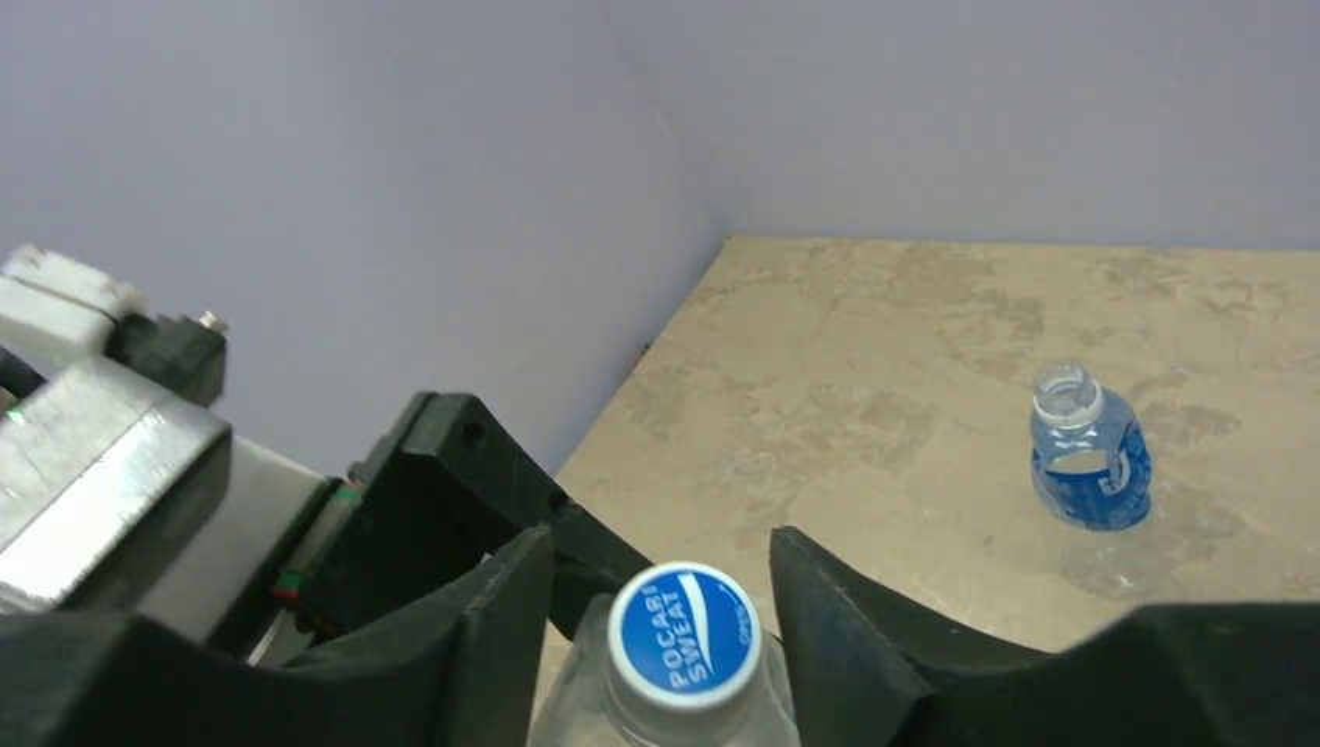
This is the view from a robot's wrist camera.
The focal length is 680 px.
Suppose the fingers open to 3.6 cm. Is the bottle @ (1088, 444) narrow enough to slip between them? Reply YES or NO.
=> NO.
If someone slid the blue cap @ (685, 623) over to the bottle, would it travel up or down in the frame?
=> Up.
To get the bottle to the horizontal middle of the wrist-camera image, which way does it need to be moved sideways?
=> Left.
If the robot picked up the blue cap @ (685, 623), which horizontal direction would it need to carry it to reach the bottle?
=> Right.
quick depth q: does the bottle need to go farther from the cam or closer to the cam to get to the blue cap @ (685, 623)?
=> Closer.
